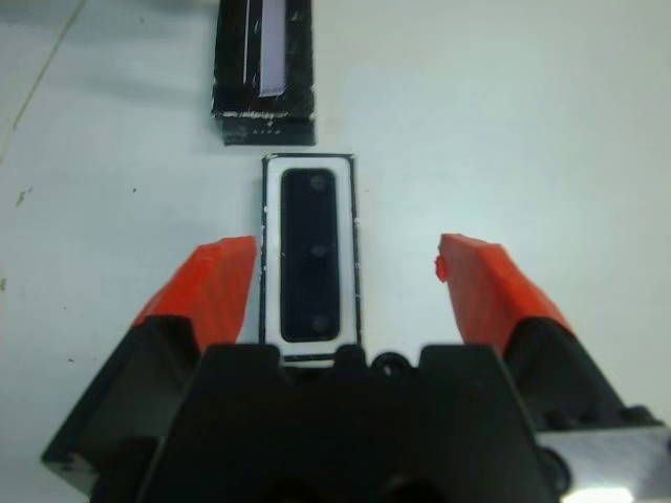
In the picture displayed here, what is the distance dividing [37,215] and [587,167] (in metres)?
0.34

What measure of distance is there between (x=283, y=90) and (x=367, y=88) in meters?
0.06

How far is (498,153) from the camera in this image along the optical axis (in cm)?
20.9

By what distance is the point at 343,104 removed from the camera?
20.2 centimetres

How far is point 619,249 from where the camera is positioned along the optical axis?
20.7 centimetres

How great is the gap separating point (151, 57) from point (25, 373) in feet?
0.63

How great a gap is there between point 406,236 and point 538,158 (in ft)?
0.37

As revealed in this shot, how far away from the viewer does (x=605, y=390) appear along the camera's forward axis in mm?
60

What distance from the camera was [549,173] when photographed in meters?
0.21

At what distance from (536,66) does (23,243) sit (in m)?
0.35

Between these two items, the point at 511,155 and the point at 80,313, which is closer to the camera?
the point at 80,313

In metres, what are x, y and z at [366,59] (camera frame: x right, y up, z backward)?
(0.014, 0.144, -0.211)

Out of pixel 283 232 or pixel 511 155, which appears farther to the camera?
pixel 511 155

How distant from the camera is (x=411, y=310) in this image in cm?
17.9

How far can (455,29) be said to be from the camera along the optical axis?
226mm

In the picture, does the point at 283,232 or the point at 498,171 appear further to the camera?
the point at 498,171

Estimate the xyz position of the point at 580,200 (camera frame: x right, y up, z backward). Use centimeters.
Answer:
(15.8, 4.8, -21.0)

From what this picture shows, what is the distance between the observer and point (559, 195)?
0.21m

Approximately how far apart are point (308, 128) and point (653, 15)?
34.9 cm

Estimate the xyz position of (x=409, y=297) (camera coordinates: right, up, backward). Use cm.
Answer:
(3.7, -1.5, -18.0)

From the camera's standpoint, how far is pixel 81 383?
5.94 inches
